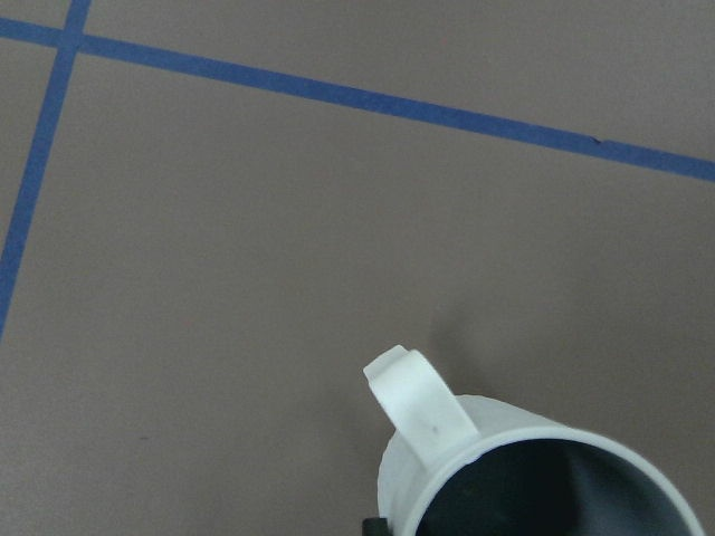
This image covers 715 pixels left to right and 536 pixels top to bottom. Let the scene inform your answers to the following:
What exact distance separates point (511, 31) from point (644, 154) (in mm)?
89

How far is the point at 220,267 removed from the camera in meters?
0.253

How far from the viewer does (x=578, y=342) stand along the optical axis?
246 millimetres

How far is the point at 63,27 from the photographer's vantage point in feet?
0.860

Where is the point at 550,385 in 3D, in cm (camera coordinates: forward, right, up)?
(24.5, 9.0, -5.4)

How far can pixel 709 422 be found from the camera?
24.2 centimetres

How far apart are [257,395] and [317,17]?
189 millimetres

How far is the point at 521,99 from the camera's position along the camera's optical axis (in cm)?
25.5

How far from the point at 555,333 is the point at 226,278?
16.0 centimetres

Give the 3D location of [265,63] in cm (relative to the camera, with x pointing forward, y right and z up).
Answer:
(25.9, -4.6, 10.4)

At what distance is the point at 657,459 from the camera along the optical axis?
24.1 cm

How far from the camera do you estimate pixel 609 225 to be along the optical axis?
250 millimetres

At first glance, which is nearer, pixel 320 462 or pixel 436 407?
pixel 436 407

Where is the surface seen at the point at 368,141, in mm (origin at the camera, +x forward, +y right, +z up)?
(256, 5, 64)

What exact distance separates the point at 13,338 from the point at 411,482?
203mm

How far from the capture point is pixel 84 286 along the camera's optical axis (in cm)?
25.3

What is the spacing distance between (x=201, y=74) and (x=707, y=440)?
0.985 feet

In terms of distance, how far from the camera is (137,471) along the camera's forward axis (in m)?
0.245

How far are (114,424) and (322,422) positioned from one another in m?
0.099

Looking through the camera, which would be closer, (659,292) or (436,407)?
(436,407)

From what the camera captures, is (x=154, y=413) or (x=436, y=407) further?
(x=154, y=413)
